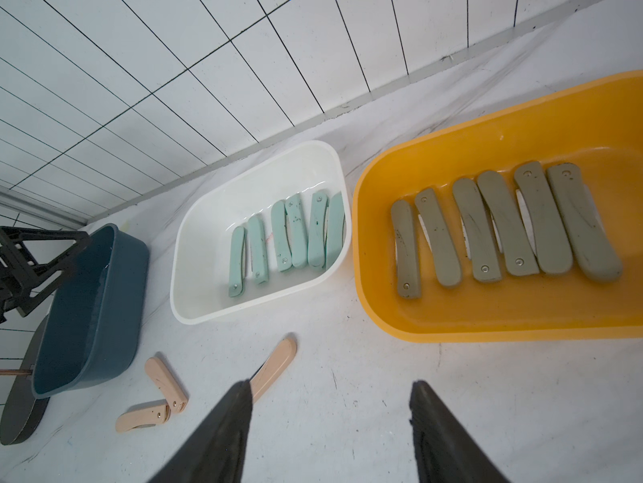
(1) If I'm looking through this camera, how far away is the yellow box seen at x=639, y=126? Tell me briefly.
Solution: 20.5 cm or so.
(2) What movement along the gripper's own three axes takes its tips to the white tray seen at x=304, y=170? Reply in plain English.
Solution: 3.7 cm to the left, 1.0 cm up and 28.3 cm forward in the hand's frame.
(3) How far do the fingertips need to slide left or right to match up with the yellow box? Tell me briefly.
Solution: About 23.3 cm to the right.
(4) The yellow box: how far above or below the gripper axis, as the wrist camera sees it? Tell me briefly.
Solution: Jog 6.9 cm up.
